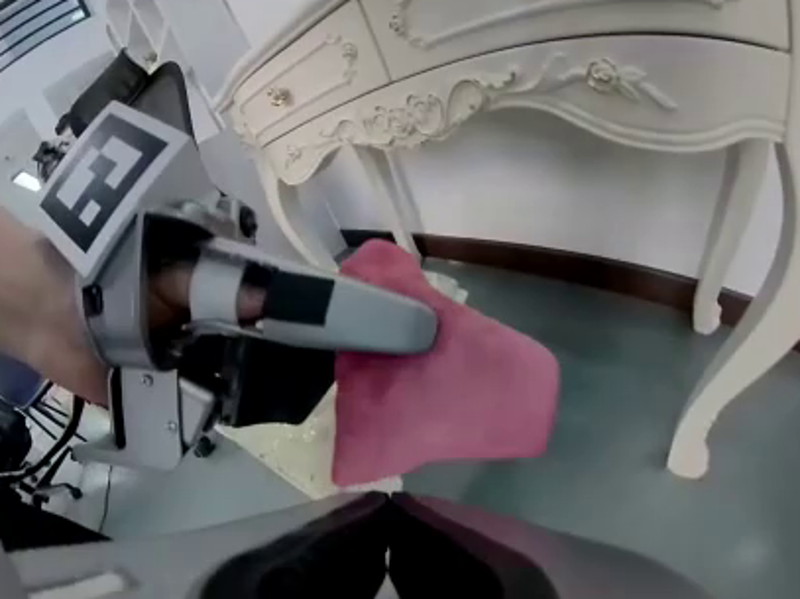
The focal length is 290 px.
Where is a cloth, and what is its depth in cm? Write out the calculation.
Pixel: (482, 395)
Endpoints: (337, 361), (557, 369)
Size in pixels = √((557 − 337)² + (369 − 361)²) = 220 px
True size ≈ 10.8 cm
Depth = focal length × true size / size in pixels = 290 × 10.8 / 220 = 14.2 cm
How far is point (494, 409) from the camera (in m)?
0.134
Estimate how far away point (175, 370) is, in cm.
10.4
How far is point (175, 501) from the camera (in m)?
0.757
